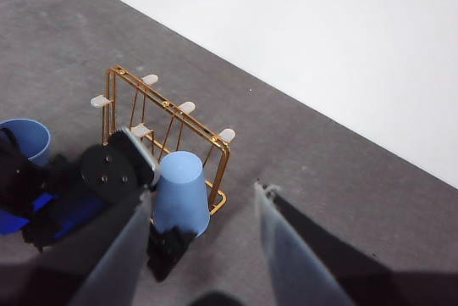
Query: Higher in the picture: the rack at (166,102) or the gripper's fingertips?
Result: The rack at (166,102)
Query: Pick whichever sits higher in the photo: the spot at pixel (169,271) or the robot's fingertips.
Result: The robot's fingertips
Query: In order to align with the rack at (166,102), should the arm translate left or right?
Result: Left
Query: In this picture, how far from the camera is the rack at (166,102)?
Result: 52.3 cm
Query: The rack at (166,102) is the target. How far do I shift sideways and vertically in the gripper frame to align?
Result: 6.0 cm left / 9.3 cm down
